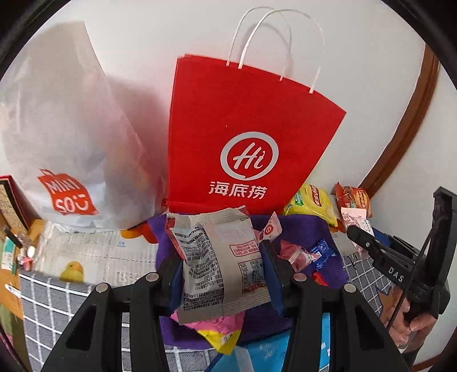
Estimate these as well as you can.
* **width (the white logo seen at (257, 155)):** 8.4 centimetres
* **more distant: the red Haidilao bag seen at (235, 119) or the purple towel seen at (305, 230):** the purple towel
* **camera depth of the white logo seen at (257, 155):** 23.9 centimetres
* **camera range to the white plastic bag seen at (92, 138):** 13.3 centimetres
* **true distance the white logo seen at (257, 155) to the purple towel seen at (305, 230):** 22.1 centimetres
